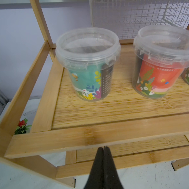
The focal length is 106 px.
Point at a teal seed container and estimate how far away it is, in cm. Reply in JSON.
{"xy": [90, 65], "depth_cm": 9.9}
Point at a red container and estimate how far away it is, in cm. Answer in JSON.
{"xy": [158, 73], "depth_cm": 11.6}
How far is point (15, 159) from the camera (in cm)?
11.1
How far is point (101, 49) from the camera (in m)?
0.11
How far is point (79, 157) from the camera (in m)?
0.23
